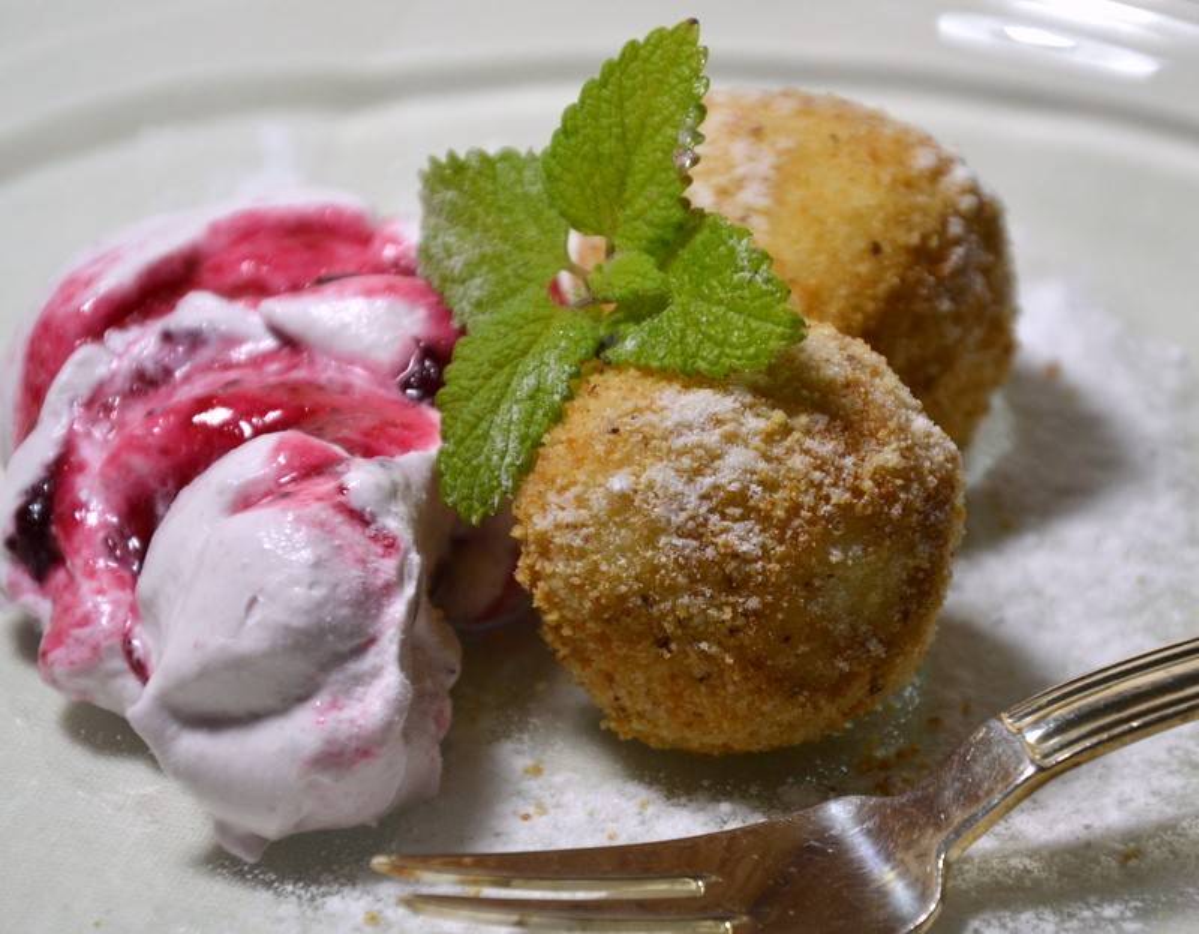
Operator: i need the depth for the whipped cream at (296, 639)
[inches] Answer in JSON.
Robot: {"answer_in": 9.3}
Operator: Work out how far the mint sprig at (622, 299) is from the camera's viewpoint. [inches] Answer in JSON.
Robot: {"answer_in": 10.0}
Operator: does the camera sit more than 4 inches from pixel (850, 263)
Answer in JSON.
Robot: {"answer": true}
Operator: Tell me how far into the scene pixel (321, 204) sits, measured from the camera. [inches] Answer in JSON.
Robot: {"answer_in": 11.4}
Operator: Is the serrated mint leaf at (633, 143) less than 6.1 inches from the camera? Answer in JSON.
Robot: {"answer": false}
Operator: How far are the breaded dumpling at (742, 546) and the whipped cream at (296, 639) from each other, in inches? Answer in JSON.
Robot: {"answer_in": 1.9}
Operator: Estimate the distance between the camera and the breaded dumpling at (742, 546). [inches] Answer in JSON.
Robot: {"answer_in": 9.4}
